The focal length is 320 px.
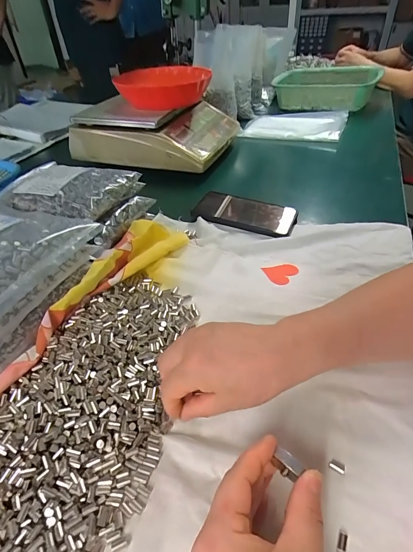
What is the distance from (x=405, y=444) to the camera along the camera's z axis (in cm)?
25.8

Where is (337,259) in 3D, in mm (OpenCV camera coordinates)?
(177, -22, 437)

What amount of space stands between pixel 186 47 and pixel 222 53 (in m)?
0.673

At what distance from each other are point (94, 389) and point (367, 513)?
23.1cm

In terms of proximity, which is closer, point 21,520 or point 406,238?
point 21,520

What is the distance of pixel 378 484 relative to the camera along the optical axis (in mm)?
240

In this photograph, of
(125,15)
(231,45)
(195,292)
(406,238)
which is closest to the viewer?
(195,292)

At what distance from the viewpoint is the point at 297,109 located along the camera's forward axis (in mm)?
975

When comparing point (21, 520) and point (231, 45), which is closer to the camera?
point (21, 520)

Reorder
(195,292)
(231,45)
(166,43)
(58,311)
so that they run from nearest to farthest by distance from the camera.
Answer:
1. (58,311)
2. (195,292)
3. (231,45)
4. (166,43)

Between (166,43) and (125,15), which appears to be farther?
(125,15)

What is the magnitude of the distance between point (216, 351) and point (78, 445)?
13.6 cm

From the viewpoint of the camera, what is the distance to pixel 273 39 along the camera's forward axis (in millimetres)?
997

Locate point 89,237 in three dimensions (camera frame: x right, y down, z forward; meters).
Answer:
(-0.133, -0.044, 0.367)

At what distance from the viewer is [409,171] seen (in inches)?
47.25

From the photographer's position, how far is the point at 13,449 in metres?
0.253

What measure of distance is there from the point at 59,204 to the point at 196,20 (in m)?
1.287

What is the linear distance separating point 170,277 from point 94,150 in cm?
42.9

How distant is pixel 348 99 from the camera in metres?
0.892

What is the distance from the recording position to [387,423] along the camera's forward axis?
0.272 m

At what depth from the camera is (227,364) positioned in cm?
23.7

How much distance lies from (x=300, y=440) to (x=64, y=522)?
186mm

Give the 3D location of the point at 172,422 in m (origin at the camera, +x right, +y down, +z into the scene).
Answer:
(-0.030, 0.129, 0.285)
